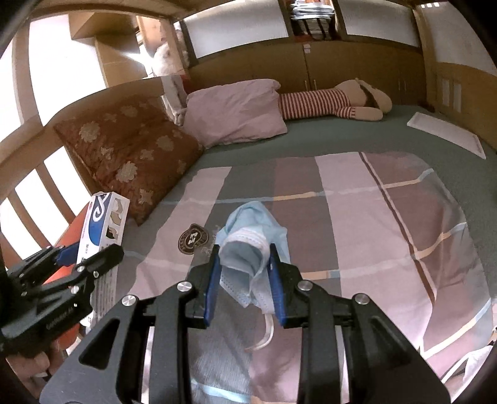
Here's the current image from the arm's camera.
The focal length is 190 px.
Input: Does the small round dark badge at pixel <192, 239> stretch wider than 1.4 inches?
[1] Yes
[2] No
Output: [1] Yes
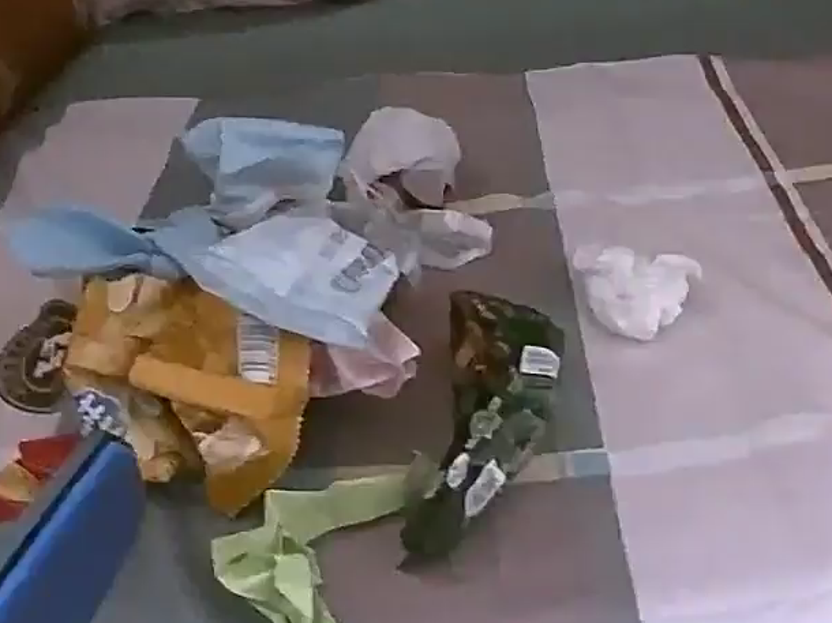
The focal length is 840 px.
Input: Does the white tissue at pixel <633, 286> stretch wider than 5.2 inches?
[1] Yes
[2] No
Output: [2] No
